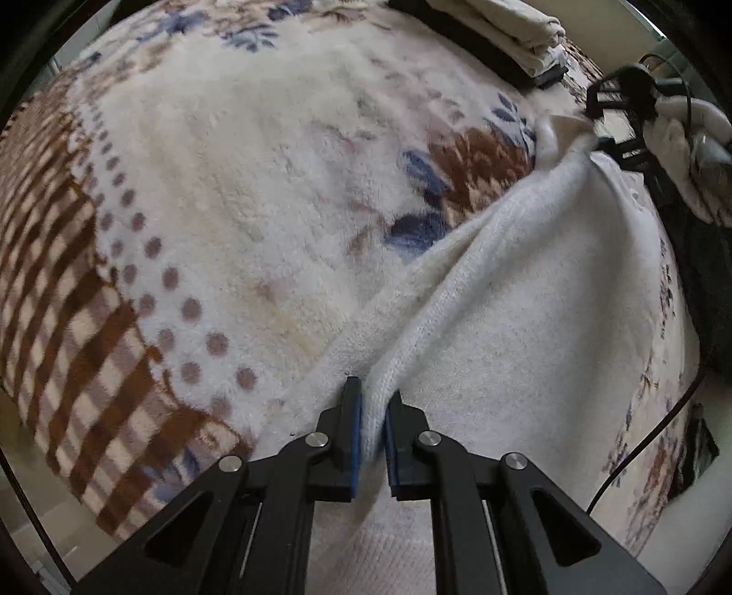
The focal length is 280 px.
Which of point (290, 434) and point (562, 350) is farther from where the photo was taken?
point (562, 350)

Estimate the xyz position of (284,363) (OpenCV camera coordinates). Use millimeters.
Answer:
(-42, 28, 133)

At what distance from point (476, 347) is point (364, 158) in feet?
0.448

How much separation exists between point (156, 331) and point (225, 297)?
4.6 cm

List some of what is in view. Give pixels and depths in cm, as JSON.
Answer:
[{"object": "white knitted garment", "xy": [525, 293], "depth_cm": 15.6}, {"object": "fleecy floral blanket", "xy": [238, 182], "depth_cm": 13.9}]

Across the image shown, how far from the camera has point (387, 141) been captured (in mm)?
174

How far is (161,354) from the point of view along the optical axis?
0.381 feet

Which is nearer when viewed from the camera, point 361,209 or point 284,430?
point 284,430

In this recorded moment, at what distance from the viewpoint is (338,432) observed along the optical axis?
83 millimetres

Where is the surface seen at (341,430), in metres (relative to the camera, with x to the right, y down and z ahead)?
(-0.009, 0.040, 0.084)

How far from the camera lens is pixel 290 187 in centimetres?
14.9

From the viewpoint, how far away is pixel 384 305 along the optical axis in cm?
13.0

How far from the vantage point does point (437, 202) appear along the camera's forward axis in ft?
0.574

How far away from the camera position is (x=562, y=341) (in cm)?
15.7

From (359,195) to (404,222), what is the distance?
0.032 metres

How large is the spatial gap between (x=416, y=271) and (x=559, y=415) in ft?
0.477

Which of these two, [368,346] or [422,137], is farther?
[422,137]

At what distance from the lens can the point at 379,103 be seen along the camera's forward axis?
0.178 m
